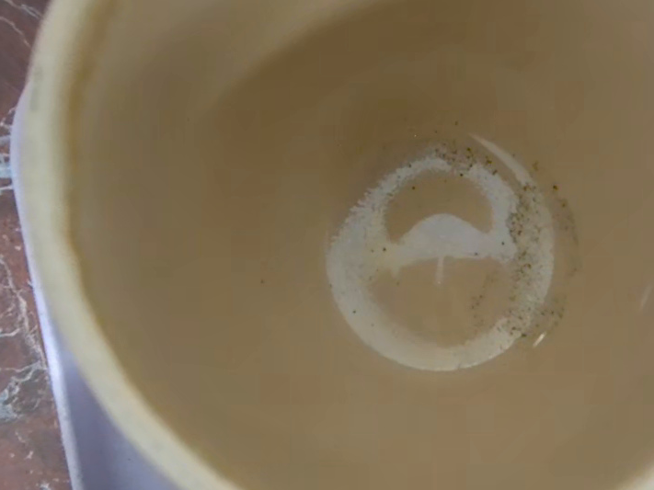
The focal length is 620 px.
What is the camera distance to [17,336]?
190 millimetres

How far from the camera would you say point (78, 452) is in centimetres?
18.2

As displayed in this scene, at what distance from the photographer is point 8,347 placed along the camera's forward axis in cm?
19.1

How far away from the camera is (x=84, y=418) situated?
7.14 inches

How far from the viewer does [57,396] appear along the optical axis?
7.42 inches

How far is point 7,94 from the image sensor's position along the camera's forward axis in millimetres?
174

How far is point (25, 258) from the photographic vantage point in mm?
184

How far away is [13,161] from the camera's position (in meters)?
0.178
